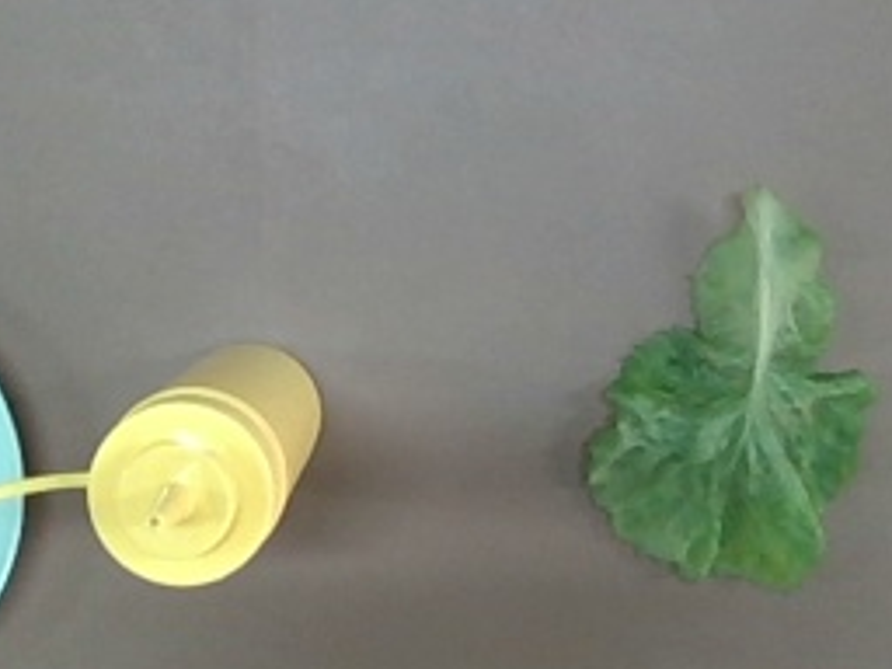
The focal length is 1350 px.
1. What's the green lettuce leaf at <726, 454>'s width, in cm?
10.6 cm
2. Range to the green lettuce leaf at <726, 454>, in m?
0.581 m
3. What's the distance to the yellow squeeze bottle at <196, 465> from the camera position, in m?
0.431 m
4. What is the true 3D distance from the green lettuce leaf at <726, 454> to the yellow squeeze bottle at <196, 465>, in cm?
25.3 cm
